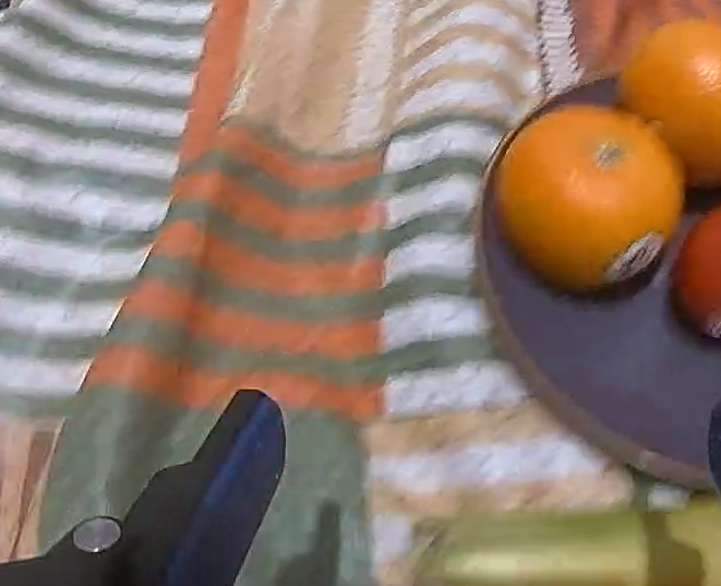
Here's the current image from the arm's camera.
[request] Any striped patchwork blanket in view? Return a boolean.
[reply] true
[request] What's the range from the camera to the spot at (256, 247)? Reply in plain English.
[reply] From the lens, the spot at (256, 247) is about 24.8 centimeters away.
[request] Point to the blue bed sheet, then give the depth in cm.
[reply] I don't see a blue bed sheet.
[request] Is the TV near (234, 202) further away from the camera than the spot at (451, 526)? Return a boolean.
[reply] I can't tell, because I don't see any TV.
